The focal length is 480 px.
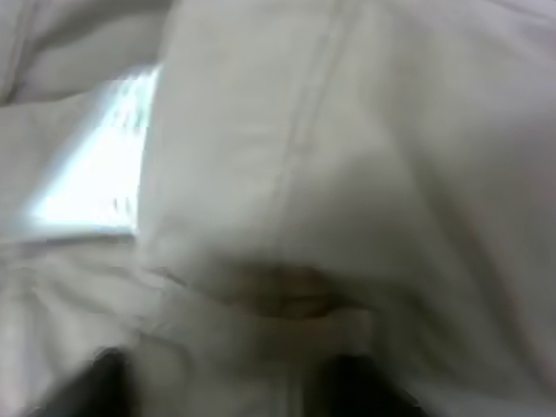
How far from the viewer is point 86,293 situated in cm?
11.4

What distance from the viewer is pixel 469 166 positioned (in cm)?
9.4

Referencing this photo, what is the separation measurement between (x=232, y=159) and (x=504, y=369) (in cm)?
6.7

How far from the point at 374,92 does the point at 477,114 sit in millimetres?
20

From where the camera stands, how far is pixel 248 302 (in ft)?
0.31

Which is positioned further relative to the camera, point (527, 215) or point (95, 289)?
point (95, 289)

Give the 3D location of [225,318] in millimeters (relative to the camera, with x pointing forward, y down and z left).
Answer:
(96, 22, 11)

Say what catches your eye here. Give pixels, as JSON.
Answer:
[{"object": "small white inner label", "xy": [95, 159]}]

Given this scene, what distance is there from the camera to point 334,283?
0.10m

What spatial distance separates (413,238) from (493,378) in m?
0.03

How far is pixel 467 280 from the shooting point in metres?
0.09

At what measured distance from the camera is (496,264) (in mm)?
92

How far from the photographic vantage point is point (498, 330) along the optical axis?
0.312ft

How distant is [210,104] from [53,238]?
58 millimetres

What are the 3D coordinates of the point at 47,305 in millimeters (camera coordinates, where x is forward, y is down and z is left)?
(117, 25, 59)

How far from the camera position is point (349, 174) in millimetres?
93

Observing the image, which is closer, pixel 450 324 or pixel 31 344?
pixel 450 324
